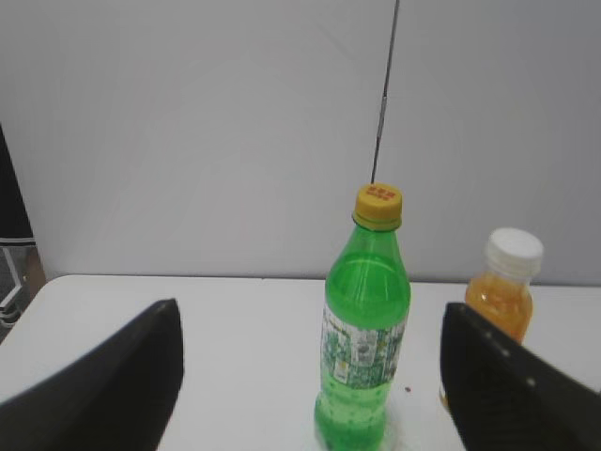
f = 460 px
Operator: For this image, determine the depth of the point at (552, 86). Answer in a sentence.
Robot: From where the picture was taken, the point at (552, 86) is about 50.0 centimetres away.
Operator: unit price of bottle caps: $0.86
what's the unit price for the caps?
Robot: $0.86
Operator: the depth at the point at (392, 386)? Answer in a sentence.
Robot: Relative to the camera, the point at (392, 386) sits at a depth of 47.2 centimetres.
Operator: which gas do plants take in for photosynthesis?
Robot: Carbon dioxide
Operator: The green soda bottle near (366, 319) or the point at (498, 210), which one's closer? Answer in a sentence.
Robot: When the point at (498, 210) and the green soda bottle near (366, 319) are compared by distance to the camera, the closer is the green soda bottle near (366, 319).
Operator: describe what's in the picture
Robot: A green bottle with a yellow cap and an orange bottle with a white cap stand on a white surface in front of a plain grey panel, with dark gripper fingers at the bottom.
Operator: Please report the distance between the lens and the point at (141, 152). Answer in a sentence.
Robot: The distance from the camera to the point at (141, 152) is 52.6 centimetres.
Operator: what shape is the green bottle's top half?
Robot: It tapers from a rounded body up to a narrow neck.
